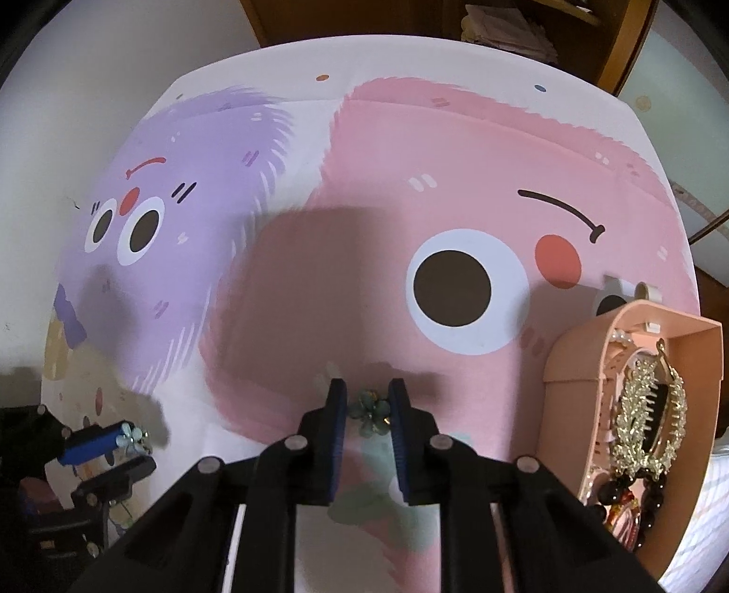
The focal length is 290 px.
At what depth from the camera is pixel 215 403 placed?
0.141 m

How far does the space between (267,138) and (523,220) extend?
0.196 meters

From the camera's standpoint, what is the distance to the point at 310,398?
13.7cm

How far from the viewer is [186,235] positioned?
0.179 m

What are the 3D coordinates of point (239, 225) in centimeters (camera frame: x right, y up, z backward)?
(-8.2, 4.7, -17.3)

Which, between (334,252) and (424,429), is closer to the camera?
(424,429)

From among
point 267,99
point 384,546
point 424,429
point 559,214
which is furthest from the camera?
point 267,99

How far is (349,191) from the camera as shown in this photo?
0.169 meters

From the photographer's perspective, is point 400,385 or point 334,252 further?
point 334,252

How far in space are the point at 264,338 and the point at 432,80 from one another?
250 millimetres

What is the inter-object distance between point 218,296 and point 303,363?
70 millimetres

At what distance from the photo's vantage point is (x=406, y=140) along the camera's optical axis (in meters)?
0.177

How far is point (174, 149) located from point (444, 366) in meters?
0.309

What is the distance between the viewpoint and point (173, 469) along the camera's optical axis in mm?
131

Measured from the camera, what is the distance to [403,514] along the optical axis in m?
0.113

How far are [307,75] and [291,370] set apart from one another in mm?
271

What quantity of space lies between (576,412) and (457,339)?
6.9 centimetres

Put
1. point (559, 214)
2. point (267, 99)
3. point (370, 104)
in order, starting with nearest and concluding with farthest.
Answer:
point (559, 214)
point (370, 104)
point (267, 99)

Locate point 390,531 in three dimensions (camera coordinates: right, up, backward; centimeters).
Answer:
(1.3, -11.9, -11.0)

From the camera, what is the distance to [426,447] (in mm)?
77

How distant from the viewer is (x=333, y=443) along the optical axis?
7.9 centimetres

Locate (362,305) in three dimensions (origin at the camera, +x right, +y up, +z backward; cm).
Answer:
(-0.1, -0.5, -14.7)
